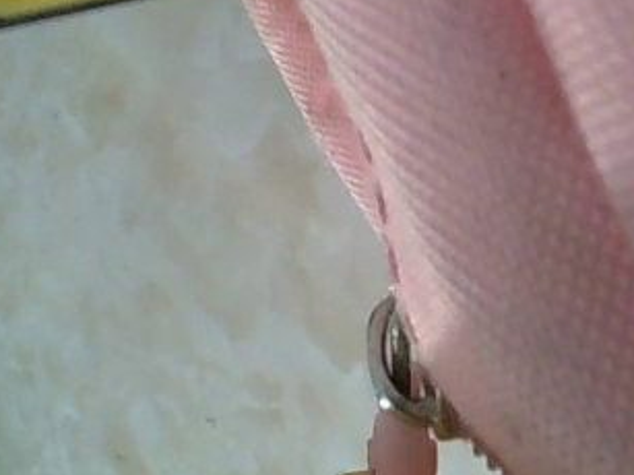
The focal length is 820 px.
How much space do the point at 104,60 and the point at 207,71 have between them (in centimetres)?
4.7

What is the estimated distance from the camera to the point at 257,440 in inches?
8.81

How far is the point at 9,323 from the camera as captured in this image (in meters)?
0.303

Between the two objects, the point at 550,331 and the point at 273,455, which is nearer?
the point at 550,331

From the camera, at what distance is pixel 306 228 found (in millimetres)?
206

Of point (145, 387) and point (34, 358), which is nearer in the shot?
point (145, 387)

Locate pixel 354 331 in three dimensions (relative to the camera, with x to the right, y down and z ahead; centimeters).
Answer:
(0.9, 2.3, 19.8)

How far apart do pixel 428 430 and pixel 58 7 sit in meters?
0.085

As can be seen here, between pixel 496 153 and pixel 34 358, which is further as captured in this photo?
pixel 34 358

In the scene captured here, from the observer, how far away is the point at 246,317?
8.76 inches

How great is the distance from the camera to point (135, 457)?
0.260 m

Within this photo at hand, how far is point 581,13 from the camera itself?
4.9 centimetres

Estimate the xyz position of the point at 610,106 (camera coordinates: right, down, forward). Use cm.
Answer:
(1.8, -0.8, 4.9)

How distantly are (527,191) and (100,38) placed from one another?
227 mm

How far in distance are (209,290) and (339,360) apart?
49 millimetres

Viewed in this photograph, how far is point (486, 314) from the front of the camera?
0.055 m

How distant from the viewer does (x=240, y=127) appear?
21.9 cm

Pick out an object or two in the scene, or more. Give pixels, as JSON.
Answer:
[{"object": "small metal ring", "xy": [397, 362]}]
